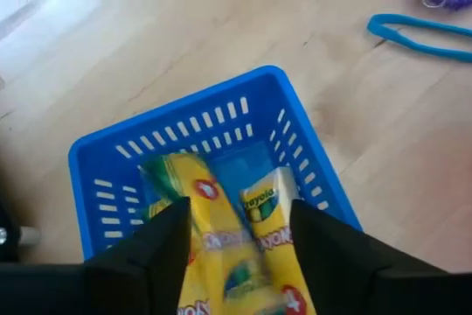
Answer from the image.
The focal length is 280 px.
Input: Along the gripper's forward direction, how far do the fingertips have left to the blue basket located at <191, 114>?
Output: 3.3 cm or so.
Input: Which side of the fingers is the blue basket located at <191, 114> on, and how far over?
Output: Something like 2.0 cm to the left.
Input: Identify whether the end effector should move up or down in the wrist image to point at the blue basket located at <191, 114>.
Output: Up, in its own frame.
